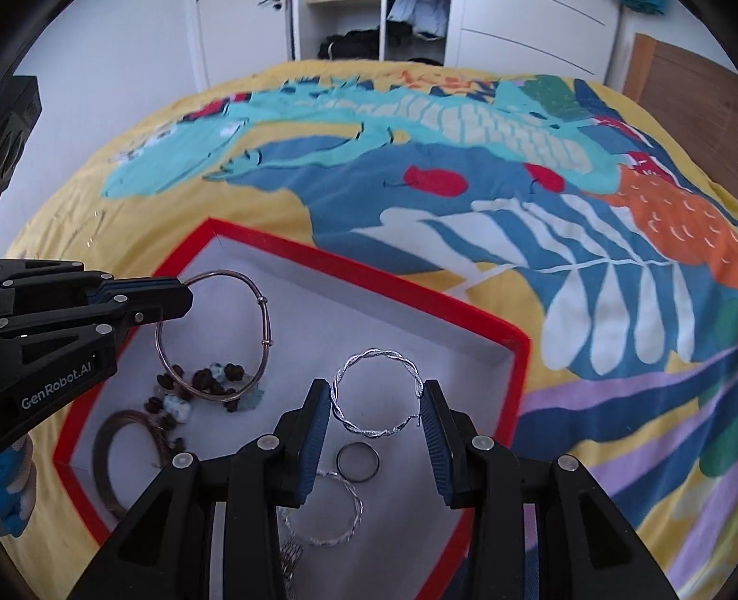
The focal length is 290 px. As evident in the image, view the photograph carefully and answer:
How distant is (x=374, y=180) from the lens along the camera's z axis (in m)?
0.25

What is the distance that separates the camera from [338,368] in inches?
5.84

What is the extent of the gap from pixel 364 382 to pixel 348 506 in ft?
0.21

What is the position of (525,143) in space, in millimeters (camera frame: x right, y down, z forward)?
(221, -226, 329)

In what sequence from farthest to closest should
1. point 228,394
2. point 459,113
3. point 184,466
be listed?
1. point 459,113
2. point 228,394
3. point 184,466

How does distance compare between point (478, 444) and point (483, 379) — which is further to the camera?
point (483, 379)

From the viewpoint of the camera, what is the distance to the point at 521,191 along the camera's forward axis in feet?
0.80

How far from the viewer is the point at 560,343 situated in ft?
0.48

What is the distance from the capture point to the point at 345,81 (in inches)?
21.12

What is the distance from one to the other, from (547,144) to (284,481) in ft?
1.64

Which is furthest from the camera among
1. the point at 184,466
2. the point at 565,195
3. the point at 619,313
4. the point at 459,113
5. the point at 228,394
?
the point at 459,113

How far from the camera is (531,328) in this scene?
150 mm

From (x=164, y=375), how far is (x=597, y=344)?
0.27 m

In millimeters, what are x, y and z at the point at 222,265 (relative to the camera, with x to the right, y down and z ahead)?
(-105, -26, 189)

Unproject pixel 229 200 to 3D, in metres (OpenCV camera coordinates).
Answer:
(-0.131, -0.094, 0.240)

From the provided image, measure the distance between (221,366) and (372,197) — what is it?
0.573ft

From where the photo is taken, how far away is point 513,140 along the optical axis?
0.33 metres

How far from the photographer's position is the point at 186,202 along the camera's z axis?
249 millimetres

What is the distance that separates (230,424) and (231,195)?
0.21 m

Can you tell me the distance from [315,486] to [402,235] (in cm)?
15.4

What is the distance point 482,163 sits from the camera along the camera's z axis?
0.898ft

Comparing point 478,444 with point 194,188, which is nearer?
point 478,444

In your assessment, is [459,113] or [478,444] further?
[459,113]
